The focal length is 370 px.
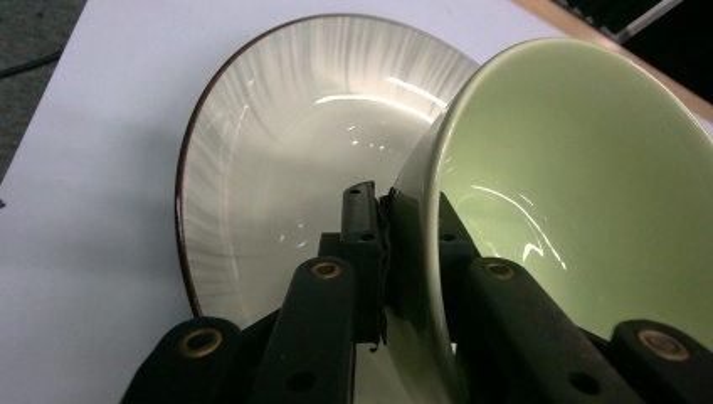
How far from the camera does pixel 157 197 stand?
119mm

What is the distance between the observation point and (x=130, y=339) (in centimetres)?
10.1

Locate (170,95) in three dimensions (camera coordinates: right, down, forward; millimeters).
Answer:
(-69, -40, 135)

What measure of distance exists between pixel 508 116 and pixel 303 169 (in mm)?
87

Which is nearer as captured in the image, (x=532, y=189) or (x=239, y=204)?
(x=239, y=204)

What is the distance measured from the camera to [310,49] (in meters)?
0.143

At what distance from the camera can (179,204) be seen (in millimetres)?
90

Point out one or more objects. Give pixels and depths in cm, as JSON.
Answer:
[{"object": "bowl wall", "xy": [572, 194], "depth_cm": 17.1}, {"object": "plate", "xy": [278, 152], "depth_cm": 13.7}]

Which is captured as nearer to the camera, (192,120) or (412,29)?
(192,120)

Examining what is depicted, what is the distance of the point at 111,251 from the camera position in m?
0.107

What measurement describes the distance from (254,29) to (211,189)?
0.313 feet

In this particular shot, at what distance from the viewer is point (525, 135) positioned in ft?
0.532

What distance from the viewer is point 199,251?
0.094m

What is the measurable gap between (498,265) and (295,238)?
0.075 meters

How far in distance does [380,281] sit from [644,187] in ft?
0.461

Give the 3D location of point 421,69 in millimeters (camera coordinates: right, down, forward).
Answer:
(31, -64, 175)

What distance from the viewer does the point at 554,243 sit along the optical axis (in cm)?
17.7

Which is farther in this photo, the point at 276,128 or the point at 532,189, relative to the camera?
the point at 532,189
